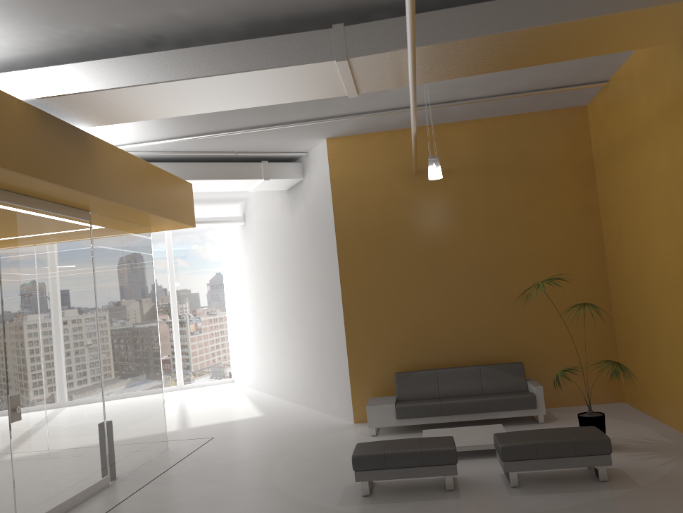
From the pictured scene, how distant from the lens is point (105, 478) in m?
7.33

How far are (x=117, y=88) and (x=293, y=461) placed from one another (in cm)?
471

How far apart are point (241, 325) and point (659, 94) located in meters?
11.4

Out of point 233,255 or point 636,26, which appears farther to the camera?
point 233,255

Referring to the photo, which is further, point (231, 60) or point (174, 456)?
point (174, 456)

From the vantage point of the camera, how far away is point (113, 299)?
7.98 m

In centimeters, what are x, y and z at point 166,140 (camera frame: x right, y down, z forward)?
(-255, -169, 913)

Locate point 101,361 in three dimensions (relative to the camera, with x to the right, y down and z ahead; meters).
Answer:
(-2.90, 1.26, 7.54)

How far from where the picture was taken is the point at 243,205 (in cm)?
1489

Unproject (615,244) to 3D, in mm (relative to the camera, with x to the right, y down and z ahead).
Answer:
(3890, -174, 8827)

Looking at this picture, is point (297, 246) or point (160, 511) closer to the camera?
point (160, 511)

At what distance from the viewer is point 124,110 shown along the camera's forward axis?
20.9 ft

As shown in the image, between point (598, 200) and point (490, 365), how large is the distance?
2989mm

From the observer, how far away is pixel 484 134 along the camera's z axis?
31.8 feet

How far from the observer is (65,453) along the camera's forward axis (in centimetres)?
661

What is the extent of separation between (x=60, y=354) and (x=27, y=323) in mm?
641

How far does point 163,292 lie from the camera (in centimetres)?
1658

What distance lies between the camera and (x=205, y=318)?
1695 centimetres

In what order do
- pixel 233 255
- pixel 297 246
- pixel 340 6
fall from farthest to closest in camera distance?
pixel 233 255 → pixel 297 246 → pixel 340 6

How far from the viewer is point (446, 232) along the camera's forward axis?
9663 millimetres

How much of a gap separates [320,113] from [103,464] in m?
5.25

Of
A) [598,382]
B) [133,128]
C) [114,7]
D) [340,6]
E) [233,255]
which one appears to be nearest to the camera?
[114,7]

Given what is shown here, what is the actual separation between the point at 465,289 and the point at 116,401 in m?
5.19
